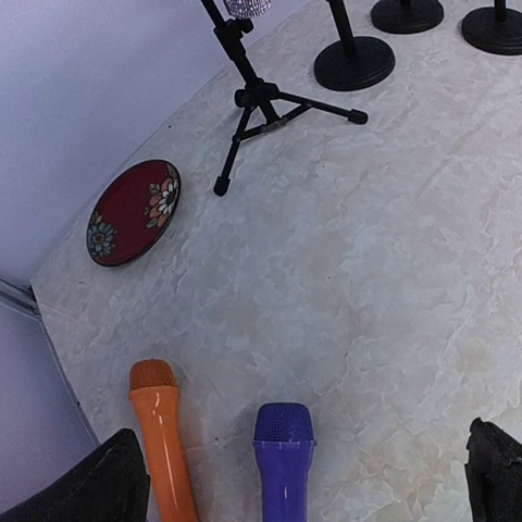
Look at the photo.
Prompt: You're trying to reach the microphone at [284, 443]. Move left or right?
(A) left (B) right
Response: A

Prompt: What is the depth value of the microphone at [284, 443]?
(A) 5.7 centimeters (B) 12.0 centimeters (C) 25.3 centimeters
Response: C

